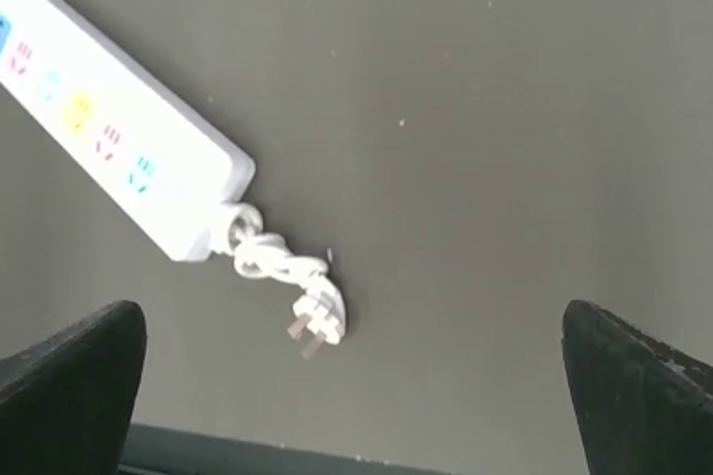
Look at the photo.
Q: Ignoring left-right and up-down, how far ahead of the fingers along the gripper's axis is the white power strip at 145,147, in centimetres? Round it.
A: 25 cm in the pointing direction.
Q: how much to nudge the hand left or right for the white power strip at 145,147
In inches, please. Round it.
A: 6 in left or so.
